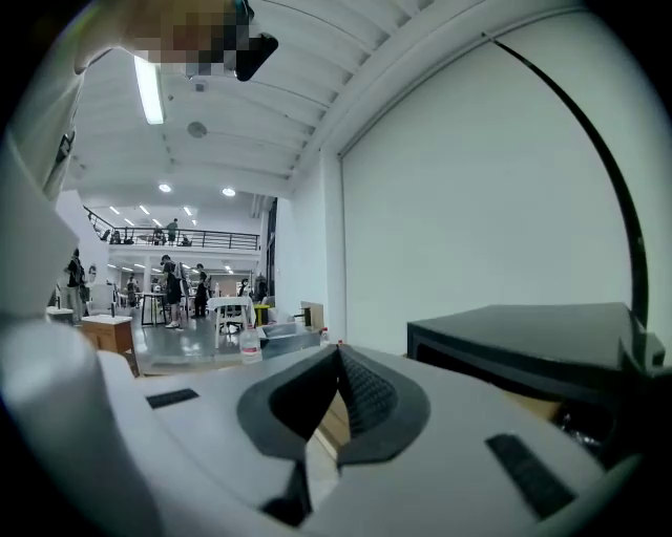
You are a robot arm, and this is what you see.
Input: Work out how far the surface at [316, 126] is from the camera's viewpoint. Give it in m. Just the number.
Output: 1.47
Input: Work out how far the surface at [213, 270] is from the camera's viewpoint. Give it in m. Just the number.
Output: 6.29
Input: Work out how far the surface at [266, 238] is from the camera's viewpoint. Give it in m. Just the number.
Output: 6.69
